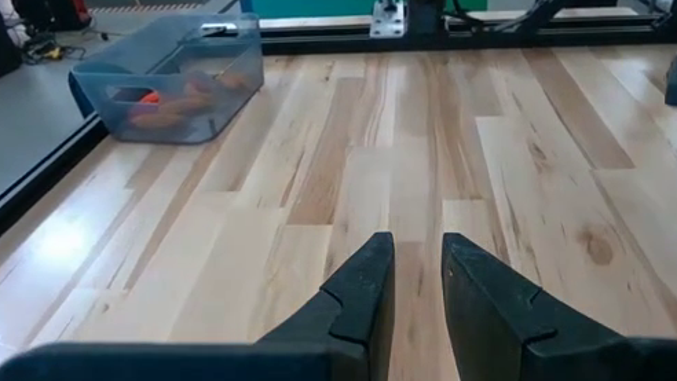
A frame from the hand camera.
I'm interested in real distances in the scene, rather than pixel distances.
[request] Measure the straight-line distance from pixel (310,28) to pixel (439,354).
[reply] About 0.586 m
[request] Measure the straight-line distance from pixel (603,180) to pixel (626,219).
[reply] About 0.050 m
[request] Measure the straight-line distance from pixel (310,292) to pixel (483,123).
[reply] About 0.269 m
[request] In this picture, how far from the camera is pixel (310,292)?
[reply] About 0.307 m
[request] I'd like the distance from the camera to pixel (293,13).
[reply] About 1.590 m
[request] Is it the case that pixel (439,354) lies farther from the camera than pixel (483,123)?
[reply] No
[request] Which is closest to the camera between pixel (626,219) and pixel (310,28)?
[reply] Pixel (626,219)
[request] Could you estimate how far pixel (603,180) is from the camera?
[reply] About 0.362 m
